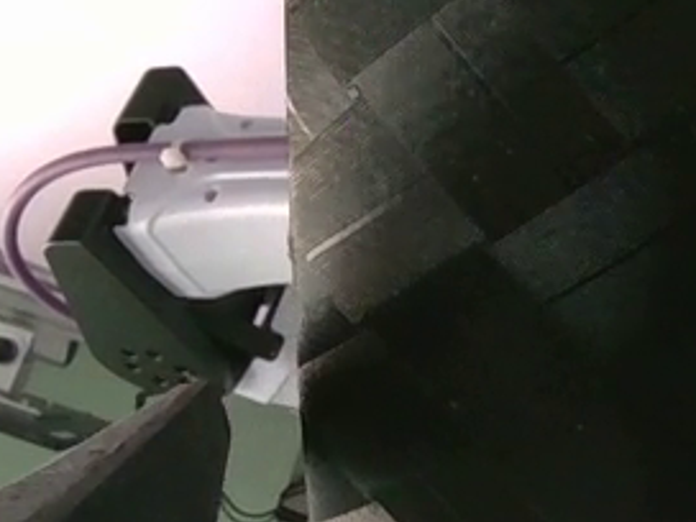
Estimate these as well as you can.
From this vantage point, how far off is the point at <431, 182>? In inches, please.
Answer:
The camera is 4.6 inches from the point at <431, 182>.
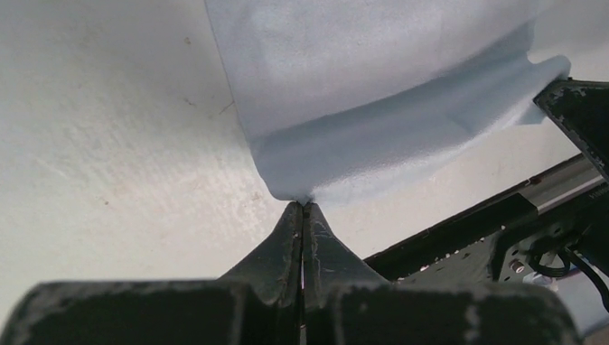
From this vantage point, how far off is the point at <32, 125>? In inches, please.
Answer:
The camera is 4.7 inches from the point at <32, 125>.
